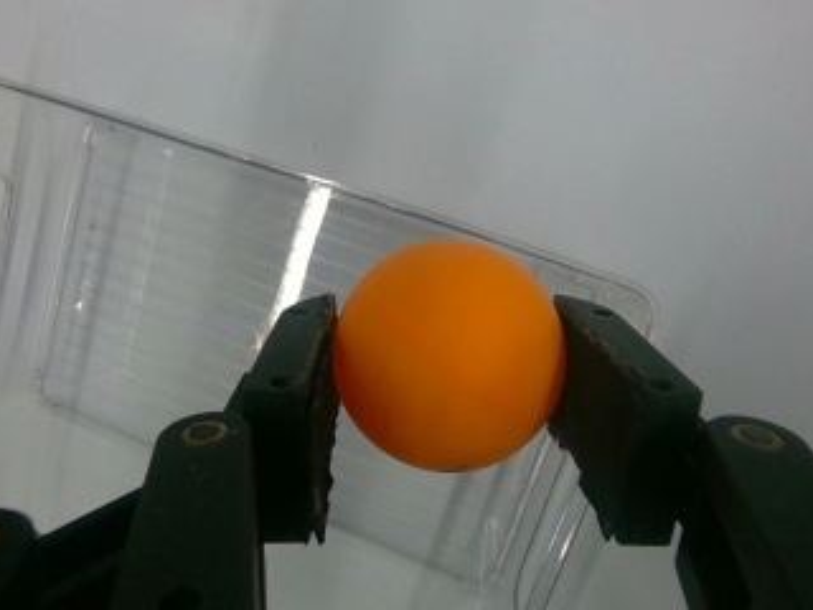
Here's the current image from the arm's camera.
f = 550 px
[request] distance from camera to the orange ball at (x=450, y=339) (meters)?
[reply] ~0.076 meters
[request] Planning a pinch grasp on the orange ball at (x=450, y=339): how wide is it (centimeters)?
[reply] ~3.4 centimeters
